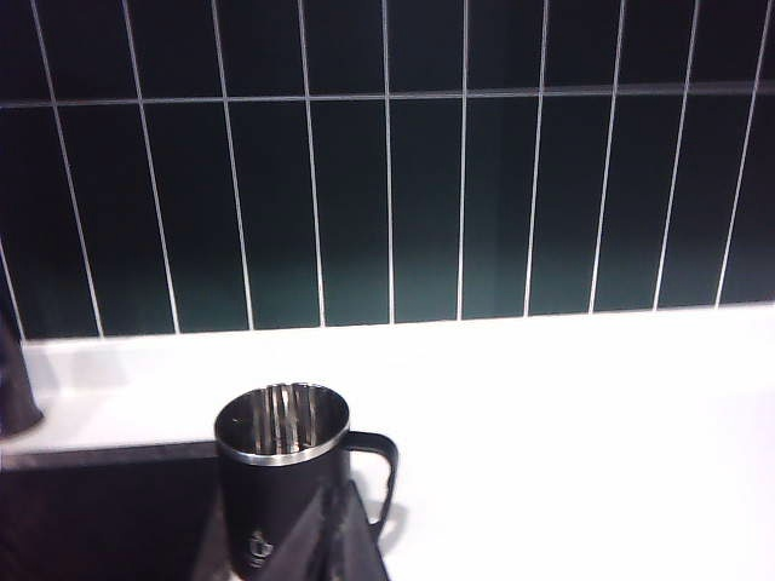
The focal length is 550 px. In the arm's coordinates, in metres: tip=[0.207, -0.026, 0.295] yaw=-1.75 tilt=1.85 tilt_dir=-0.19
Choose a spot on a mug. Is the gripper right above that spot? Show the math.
Mug: pixel (280, 478)
Going straight down, the gripper lands: below the picture
Offset right in the picture: about -0.062 m
Offset up in the picture: about 0.192 m
Picture right, in the arm's axes = (cos(yaw), sin(yaw)) = (cos(-1.75), sin(-1.75)) = (-0.178, -0.984)
Picture up, in the arm's axes = (-sin(yaw), cos(yaw)) = (0.984, -0.178)
Move = offset right * picture right + offset up * picture up = -0.062 * (-0.178, -0.984) + 0.192 * (0.984, -0.178) = (0.200, 0.027) m
Goal = tip + move = (0.207, -0.026) + (0.200, 0.027) = (0.407, 0.001) m
Length of the move = sqrt(0.200^2 + 0.027^2) = 0.202 m
Lined up (within 0.02 m)? 0.202 >= 0.02, so no
